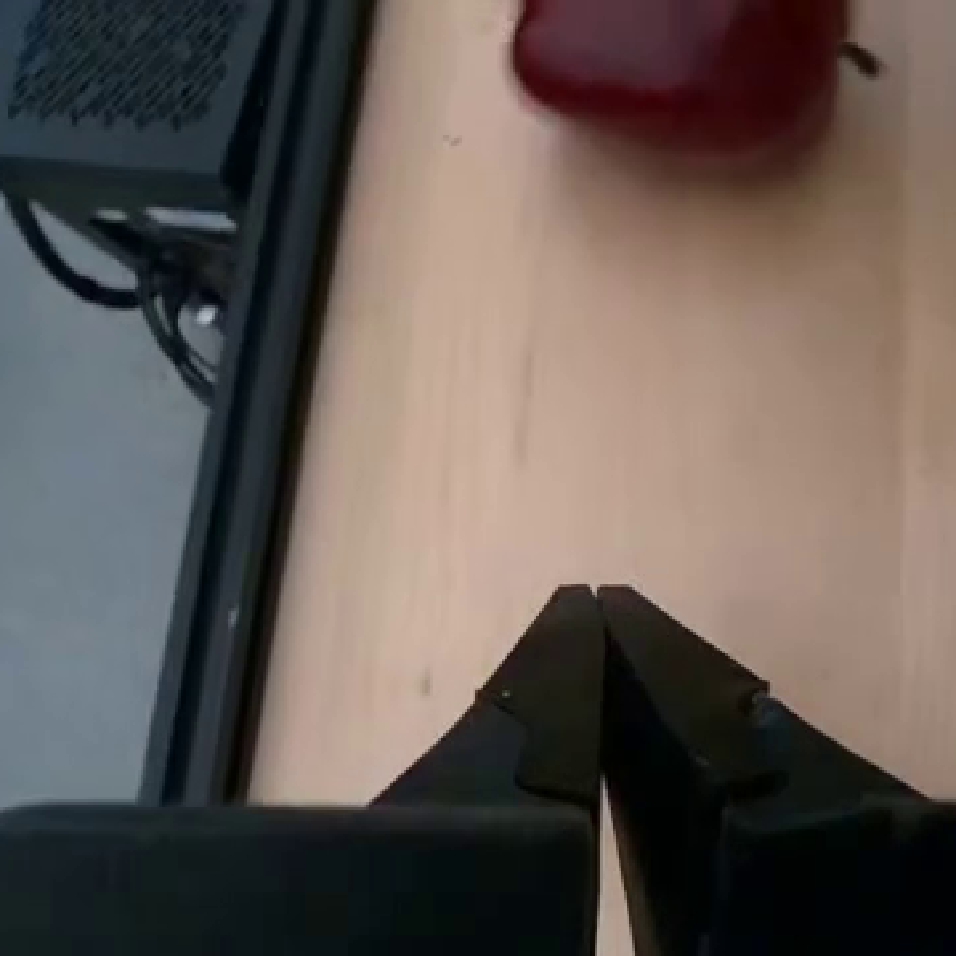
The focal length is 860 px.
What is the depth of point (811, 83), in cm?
20.0
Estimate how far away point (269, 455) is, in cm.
22.7
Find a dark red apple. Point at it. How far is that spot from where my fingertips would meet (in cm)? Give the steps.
Where the fingertips would meet: at (603, 637), depth ~ 11.0 cm
Dark red apple: at (697, 75), depth ~ 19.2 cm
Ahead = object depth - fingertip depth = 19.2 - 11.0 = 8.2 cm
Right of the fingertips ~ 2.9 cm
Down from the fingertips ~ -11.1 cm
Distance = sqrt(ahead**2 + right**2 + down**2) = sqrt(8.2**2 + 2.9**2 + (-11.1)**2) = 14.1 cm
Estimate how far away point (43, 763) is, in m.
1.169
